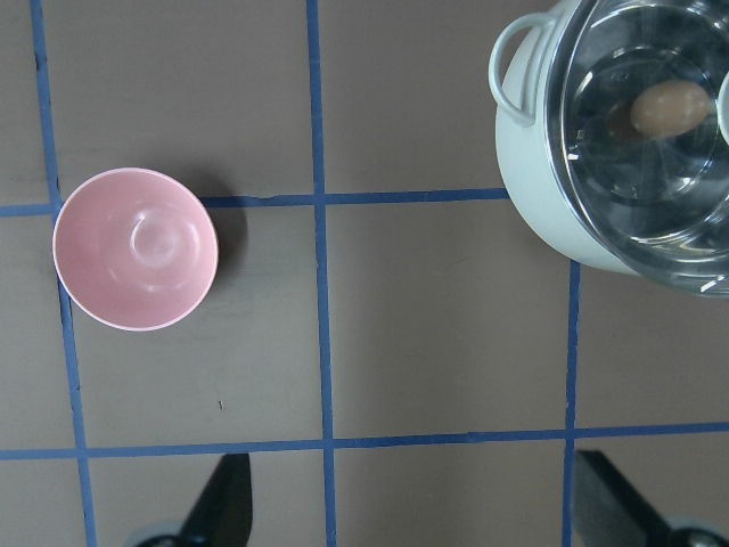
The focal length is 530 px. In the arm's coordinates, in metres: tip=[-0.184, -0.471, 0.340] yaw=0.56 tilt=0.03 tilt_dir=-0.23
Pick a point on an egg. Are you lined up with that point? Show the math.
Egg: pixel (672, 107)
Spot straight below the gripper: (373, 291)
Gap right in the picture: about 0.233 m
Gap up in the picture: about 0.153 m
Picture right, in the arm's axes = (cos(yaw), sin(yaw)) = (cos(0.56), sin(0.56)) = (0.847, 0.531)
Picture up, in the arm's axes = (-sin(yaw), cos(yaw)) = (-0.531, 0.847)
Move = gap right * picture right + gap up * picture up = 0.233 * (0.847, 0.531) + 0.153 * (-0.531, 0.847) = (0.116, 0.253) m
Goal = tip + move = (-0.184, -0.471) + (0.116, 0.253) = (-0.068, -0.218) m
Distance to move = sqrt(0.116^2 + 0.253^2) = 0.278 m
Lined up (within 0.02 m)? 0.278 >= 0.02, so no
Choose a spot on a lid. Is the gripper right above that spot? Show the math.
Lid: pixel (639, 71)
Spot straight below the gripper: (373, 291)
Gap right in the picture: about 0.222 m
Gap up in the picture: about 0.188 m
Picture right, in the arm's axes = (cos(yaw), sin(yaw)) = (cos(0.56), sin(0.56)) = (0.847, 0.531)
Picture up, in the arm's axes = (-sin(yaw), cos(yaw)) = (-0.531, 0.847)
Move = gap right * picture right + gap up * picture up = 0.222 * (0.847, 0.531) + 0.188 * (-0.531, 0.847) = (0.088, 0.277) m
Goal = tip + move = (-0.184, -0.471) + (0.088, 0.277) = (-0.096, -0.194) m
Distance to move = sqrt(0.088^2 + 0.277^2) = 0.291 m
Lined up (within 0.02 m)? 0.291 >= 0.02, so no
